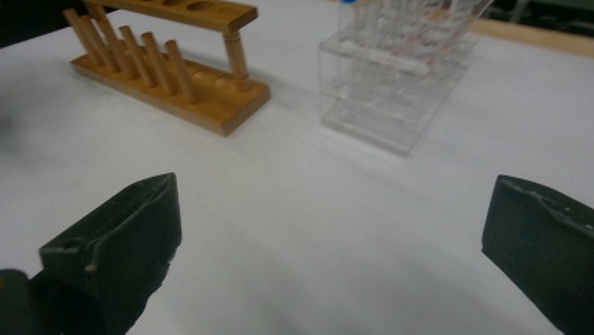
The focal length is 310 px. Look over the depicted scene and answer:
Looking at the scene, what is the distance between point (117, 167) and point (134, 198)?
21.2 cm

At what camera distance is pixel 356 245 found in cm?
18.8

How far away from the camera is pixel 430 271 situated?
0.569ft

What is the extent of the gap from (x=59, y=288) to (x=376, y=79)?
0.213 metres

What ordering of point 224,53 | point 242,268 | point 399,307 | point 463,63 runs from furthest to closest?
point 224,53 > point 463,63 > point 242,268 > point 399,307

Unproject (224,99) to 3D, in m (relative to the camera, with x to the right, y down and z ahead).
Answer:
(-0.065, -0.062, 0.280)

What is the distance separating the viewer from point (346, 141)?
0.830 feet

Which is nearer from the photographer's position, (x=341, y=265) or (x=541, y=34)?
(x=341, y=265)

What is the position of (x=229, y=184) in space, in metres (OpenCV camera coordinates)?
(-0.050, 0.013, 0.230)

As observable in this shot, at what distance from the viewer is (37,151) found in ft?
0.896

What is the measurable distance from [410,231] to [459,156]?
8.2 cm

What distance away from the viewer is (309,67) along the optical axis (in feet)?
1.110

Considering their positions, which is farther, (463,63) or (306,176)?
(463,63)

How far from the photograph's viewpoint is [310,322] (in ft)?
0.525

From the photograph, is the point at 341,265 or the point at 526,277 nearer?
the point at 526,277

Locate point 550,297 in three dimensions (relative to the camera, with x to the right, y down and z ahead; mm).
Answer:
(57, 29, 68)

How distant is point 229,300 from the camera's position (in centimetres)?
17.1

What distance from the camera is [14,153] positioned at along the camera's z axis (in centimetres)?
27.4

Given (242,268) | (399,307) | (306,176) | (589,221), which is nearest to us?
(589,221)

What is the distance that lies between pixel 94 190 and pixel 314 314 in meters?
0.189

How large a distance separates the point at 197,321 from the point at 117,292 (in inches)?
4.74

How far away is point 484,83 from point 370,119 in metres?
0.140

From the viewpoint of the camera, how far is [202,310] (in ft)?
0.554
